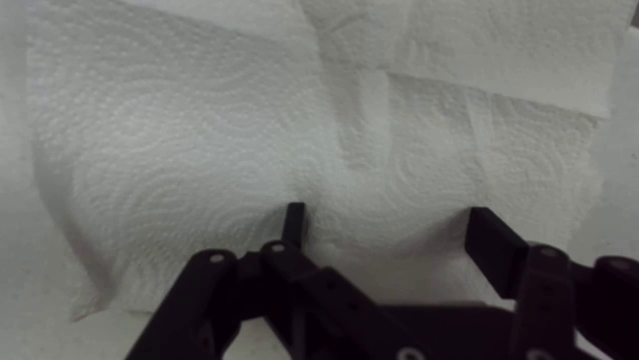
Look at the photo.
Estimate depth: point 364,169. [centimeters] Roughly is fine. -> Estimated at 15 centimeters.
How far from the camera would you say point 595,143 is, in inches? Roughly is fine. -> Roughly 6 inches.
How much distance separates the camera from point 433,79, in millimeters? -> Its depth is about 140 millimeters.
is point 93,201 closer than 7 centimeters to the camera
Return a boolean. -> False
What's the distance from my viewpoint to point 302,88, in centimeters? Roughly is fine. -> Its depth is about 14 centimeters.
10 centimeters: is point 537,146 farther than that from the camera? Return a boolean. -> True
